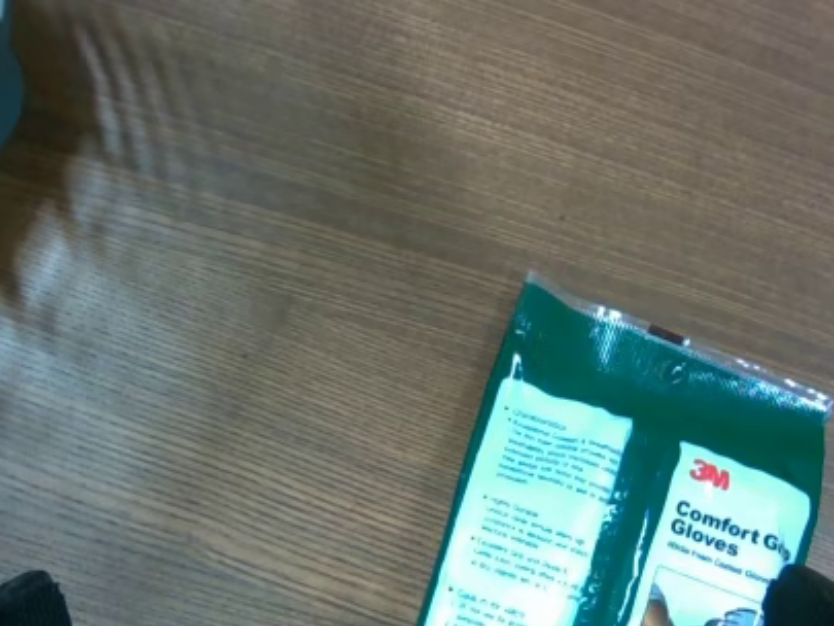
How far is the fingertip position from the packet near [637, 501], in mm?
About 167 mm straight-line.

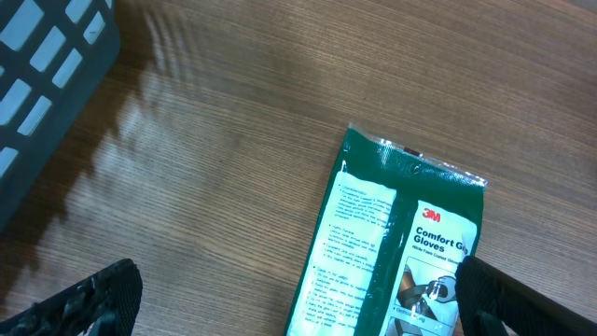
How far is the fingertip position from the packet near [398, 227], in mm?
About 167 mm straight-line.

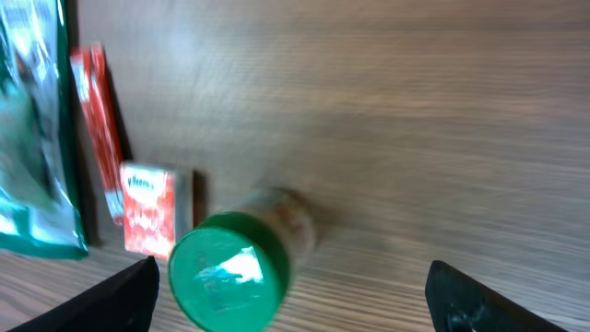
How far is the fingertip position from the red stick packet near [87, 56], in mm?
About 267 mm straight-line.

